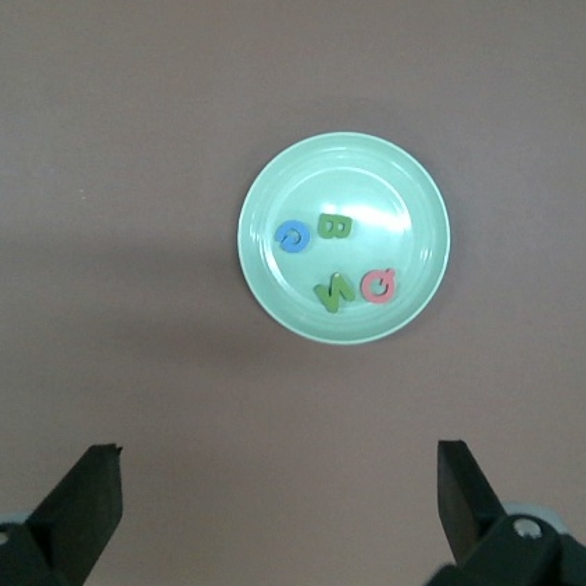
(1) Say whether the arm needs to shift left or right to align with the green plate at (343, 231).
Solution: right
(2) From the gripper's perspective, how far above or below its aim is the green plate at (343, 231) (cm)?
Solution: 4.1 cm up
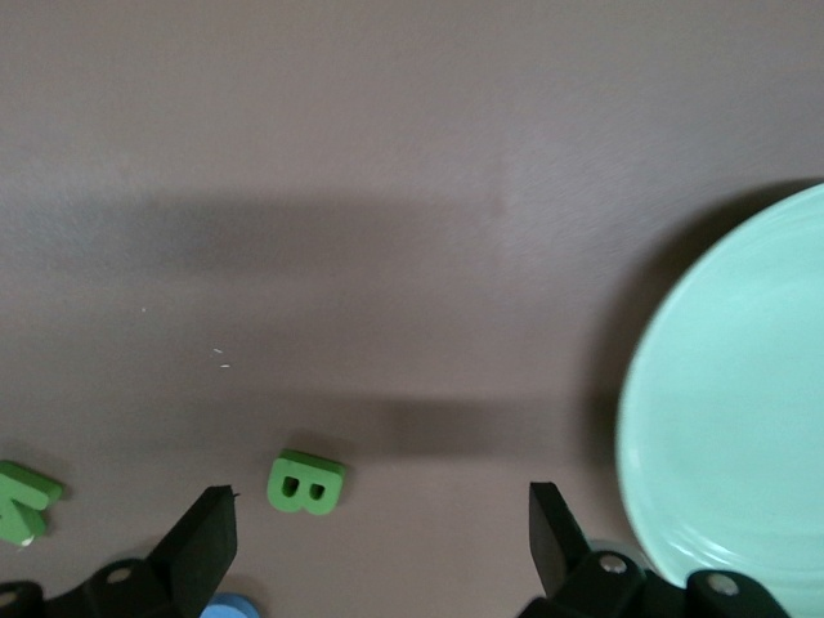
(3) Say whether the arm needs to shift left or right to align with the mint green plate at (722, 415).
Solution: right
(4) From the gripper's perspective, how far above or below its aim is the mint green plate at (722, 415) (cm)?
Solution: 0.9 cm up
